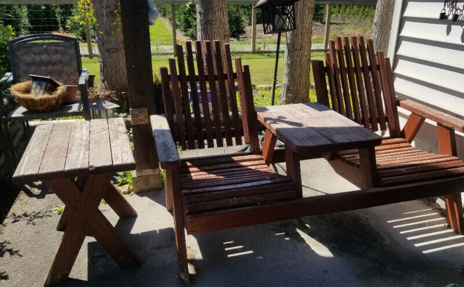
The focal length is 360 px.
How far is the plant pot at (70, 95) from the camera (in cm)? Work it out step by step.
Opposite edges: (72, 85), (69, 103)
Real size ≈ 19.7 cm
Apparent size = sqrt((72 - 69)^2 + (103 - 85)^2) = 18 px
Distance from the camera = focal length * real size / apparent size = 360 * 19.7 / 18 = 394.0 cm
